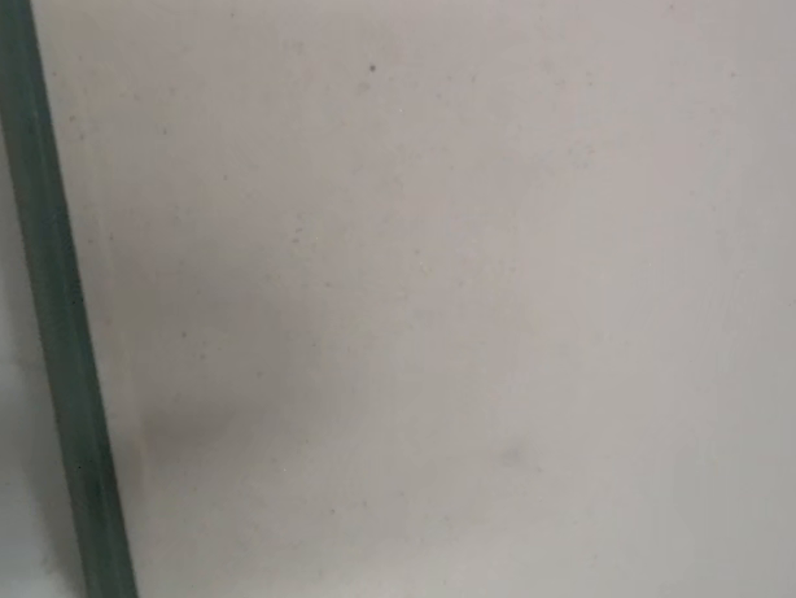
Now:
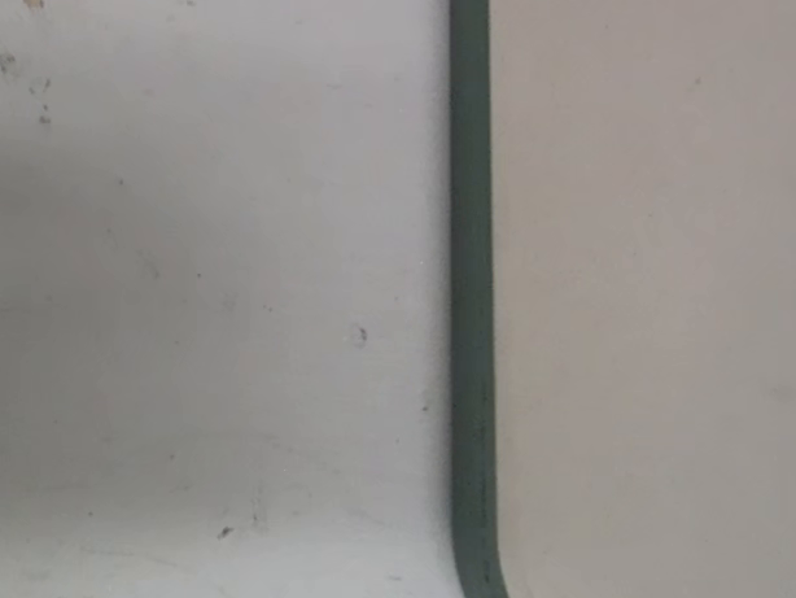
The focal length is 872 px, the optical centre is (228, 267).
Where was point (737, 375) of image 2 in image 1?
[501, 124]
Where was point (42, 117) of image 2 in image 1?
out of view
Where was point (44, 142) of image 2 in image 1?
out of view
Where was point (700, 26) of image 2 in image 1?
out of view
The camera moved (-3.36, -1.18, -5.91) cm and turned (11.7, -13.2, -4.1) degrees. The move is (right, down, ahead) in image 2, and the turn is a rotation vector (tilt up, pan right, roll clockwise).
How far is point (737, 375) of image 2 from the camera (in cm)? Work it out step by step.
In image 1: (501, 124)
Lens distortion: small, but non-square pixels can throw off triangulation
Depth by eye ≈ 20.2 cm
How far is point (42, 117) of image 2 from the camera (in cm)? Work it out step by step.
In image 1: out of view, so can't triangulate
Depth by eye ≈ 18.2 cm
